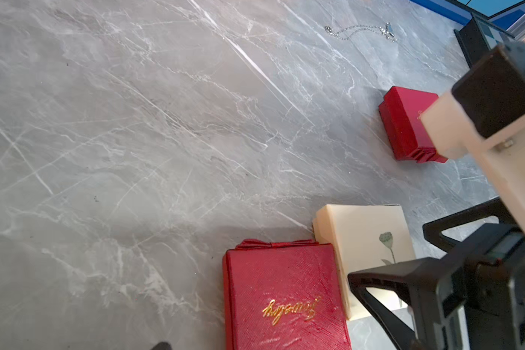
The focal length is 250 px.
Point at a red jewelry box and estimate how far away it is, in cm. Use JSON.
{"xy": [286, 330], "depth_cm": 17.0}
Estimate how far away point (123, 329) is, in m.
0.164
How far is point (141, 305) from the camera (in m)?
0.172
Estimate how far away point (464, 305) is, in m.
0.121
